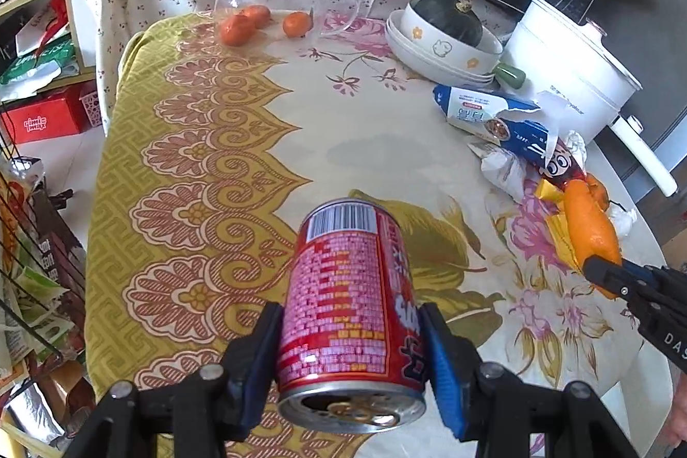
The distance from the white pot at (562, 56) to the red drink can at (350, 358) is 0.460m.
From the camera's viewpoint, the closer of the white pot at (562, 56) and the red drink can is the red drink can.
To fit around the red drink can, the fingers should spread 0.045m.
